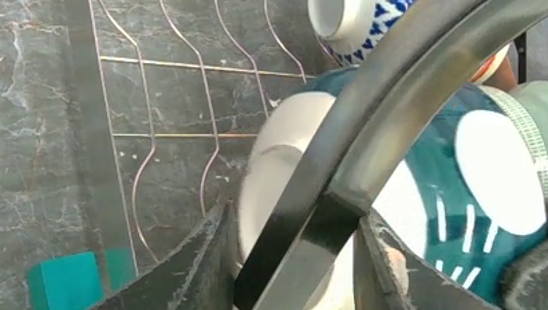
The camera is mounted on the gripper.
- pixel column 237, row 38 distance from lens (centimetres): 41.0
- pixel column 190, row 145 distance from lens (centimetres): 35.8
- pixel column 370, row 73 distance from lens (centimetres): 10.3
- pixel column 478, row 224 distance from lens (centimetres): 16.2
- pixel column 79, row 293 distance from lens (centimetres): 26.6
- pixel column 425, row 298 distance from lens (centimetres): 8.7
